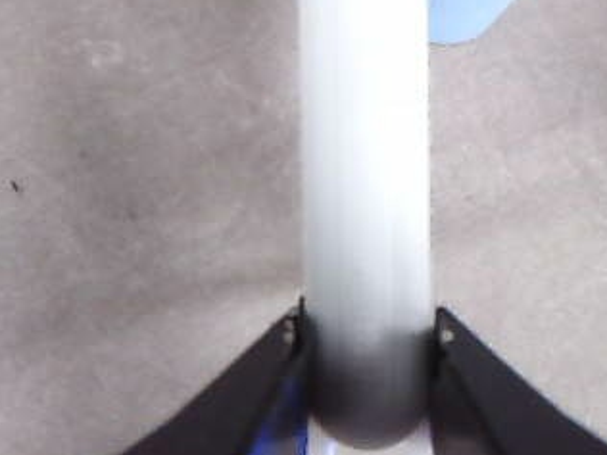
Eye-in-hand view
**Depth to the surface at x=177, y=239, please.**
The surface at x=177, y=239 appears at a camera distance of 35cm.

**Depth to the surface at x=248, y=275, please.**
The surface at x=248, y=275 appears at a camera distance of 35cm.

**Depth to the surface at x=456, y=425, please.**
The surface at x=456, y=425 appears at a camera distance of 11cm.

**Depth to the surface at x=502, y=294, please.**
The surface at x=502, y=294 appears at a camera distance of 35cm.

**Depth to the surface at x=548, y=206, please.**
The surface at x=548, y=206 appears at a camera distance of 36cm.

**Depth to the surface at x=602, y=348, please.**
The surface at x=602, y=348 appears at a camera distance of 35cm.

